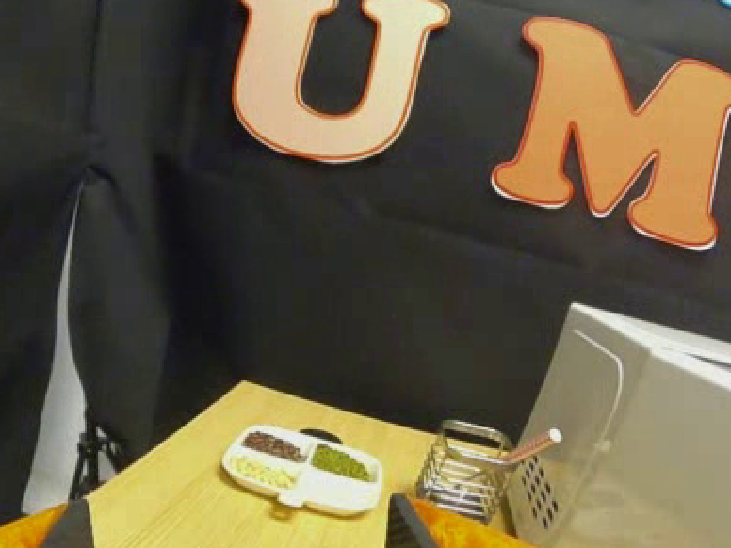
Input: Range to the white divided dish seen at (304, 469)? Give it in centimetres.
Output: 58.4
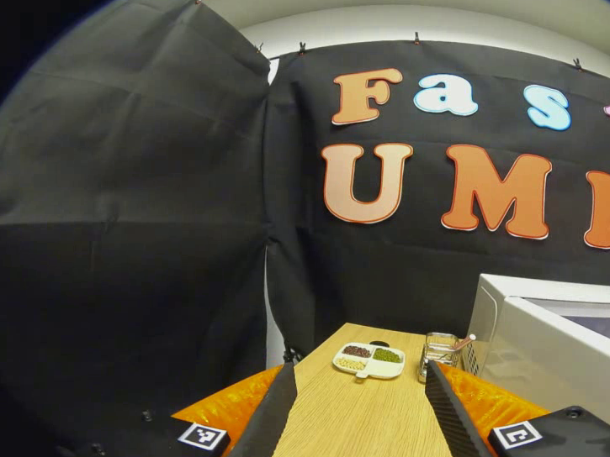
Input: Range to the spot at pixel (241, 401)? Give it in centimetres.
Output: 9.7
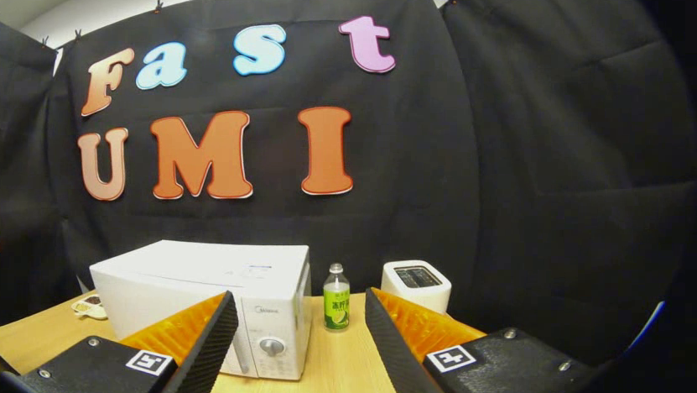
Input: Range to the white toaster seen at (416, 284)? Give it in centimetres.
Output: 55.7
